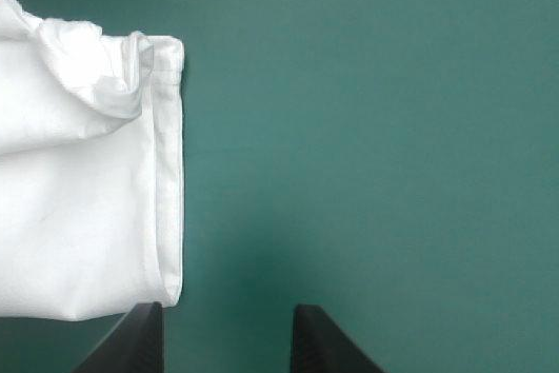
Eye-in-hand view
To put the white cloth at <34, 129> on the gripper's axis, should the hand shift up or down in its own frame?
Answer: up
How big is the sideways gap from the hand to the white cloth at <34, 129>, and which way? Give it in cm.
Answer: 8.4cm to the left
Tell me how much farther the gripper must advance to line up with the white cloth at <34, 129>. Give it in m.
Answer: approx. 0.123m
